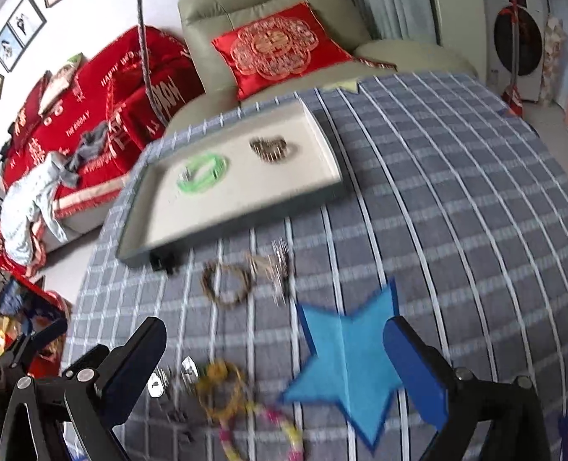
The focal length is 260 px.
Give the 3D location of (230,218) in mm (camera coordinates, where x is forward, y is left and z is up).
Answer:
(261, 54, 12)

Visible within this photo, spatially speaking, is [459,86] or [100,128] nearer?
[459,86]

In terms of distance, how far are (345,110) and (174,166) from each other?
30.7 centimetres

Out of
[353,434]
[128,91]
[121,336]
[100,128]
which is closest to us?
[353,434]

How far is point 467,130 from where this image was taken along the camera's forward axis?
272 mm

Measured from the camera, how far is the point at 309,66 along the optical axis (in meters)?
0.73

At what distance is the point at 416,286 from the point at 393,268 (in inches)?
1.04

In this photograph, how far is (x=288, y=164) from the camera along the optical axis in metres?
0.32

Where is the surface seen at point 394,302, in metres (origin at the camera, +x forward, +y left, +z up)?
(0.190, -0.090, -0.057)

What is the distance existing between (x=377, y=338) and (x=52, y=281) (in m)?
2.35

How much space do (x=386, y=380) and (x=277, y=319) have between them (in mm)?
106

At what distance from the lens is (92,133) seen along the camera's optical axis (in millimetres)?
1079

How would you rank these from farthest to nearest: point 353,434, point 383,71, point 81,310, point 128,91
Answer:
point 128,91
point 383,71
point 81,310
point 353,434

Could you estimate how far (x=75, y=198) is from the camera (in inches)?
40.53

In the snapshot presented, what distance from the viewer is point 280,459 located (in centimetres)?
13.9

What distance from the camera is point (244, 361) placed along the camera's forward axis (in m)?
0.20

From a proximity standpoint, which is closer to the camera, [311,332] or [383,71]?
[311,332]

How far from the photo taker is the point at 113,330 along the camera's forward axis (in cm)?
26.3

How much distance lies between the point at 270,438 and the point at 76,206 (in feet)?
4.79

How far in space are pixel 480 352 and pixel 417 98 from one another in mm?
378

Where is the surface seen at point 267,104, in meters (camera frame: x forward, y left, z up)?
(0.464, 0.031, 0.248)

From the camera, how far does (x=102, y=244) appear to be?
14.91 inches

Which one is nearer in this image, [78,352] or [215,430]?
[215,430]
